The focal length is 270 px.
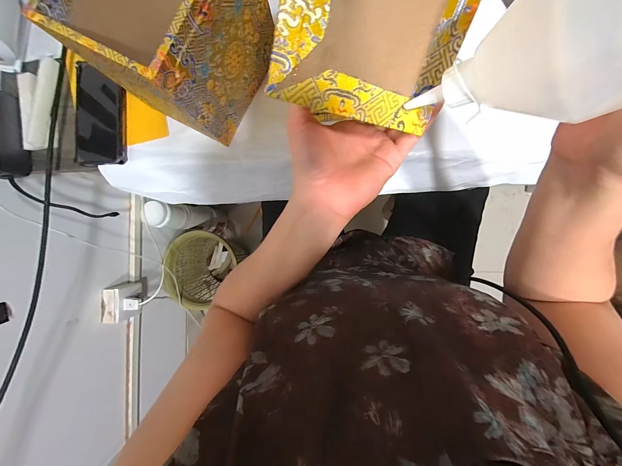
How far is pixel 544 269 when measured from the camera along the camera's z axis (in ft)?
0.89

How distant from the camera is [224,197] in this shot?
1.546 feet

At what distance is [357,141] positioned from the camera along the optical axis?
0.25 m

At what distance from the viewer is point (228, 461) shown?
0.481 ft

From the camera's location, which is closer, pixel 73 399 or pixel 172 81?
pixel 172 81

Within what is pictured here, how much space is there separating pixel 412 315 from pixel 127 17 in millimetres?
474

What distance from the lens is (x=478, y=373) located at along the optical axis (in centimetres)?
19.0

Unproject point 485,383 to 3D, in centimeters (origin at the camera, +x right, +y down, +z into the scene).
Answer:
(12.1, 10.4, 18.3)

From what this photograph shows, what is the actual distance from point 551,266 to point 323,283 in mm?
226

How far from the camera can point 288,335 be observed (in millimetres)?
226

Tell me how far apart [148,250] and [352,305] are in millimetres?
800

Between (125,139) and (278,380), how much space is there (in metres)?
0.45

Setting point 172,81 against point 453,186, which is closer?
point 172,81

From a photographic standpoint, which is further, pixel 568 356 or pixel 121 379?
pixel 121 379

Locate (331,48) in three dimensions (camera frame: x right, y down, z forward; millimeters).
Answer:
(12, -110, 159)

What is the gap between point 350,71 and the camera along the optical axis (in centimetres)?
16.8

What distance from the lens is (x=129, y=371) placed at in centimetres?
77.1

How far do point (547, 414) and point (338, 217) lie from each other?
18.8 centimetres

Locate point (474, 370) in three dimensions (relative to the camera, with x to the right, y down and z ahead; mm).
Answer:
(119, 100, 192)

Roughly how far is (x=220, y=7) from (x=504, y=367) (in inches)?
16.02

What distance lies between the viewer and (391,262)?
46.2 cm

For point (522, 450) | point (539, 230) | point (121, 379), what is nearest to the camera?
point (522, 450)

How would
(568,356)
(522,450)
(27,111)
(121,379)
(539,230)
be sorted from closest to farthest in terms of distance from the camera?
(522,450) → (568,356) → (539,230) → (27,111) → (121,379)
